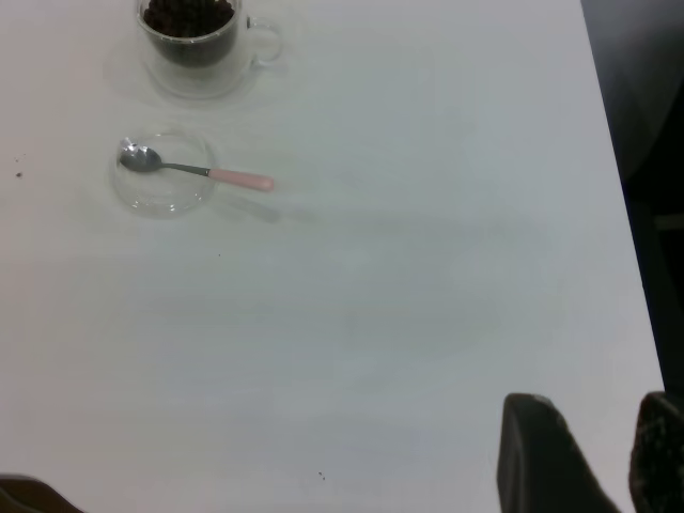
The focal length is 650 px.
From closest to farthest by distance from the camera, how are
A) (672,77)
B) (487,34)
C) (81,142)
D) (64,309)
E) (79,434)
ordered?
(79,434), (64,309), (81,142), (487,34), (672,77)

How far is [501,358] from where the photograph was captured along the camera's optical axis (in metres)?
0.491

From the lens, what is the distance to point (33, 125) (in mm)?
570

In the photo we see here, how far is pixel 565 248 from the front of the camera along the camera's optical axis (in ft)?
1.769

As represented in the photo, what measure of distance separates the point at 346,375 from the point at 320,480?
0.249 feet

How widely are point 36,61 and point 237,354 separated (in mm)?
347

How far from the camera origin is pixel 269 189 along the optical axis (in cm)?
54.5

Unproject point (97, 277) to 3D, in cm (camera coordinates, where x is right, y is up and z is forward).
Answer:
(-18.4, -1.2, 50.5)

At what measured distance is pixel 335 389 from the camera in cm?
47.3

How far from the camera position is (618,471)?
457 mm

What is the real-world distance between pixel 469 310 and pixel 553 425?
406mm

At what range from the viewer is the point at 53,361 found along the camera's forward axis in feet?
1.551

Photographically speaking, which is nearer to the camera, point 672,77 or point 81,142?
point 81,142

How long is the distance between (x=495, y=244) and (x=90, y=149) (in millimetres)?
352

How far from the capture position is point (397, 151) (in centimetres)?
57.7

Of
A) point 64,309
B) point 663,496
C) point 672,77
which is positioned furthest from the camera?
point 672,77

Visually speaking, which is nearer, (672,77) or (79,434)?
(79,434)

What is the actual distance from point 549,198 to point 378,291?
0.176 m

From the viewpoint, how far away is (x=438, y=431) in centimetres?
46.3

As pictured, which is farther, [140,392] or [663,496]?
[140,392]

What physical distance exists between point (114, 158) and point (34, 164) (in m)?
0.065

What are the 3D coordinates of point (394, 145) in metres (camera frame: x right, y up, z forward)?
(0.052, 0.104, 0.580)

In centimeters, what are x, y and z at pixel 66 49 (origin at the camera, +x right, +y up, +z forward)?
(-25.1, 19.9, 61.3)
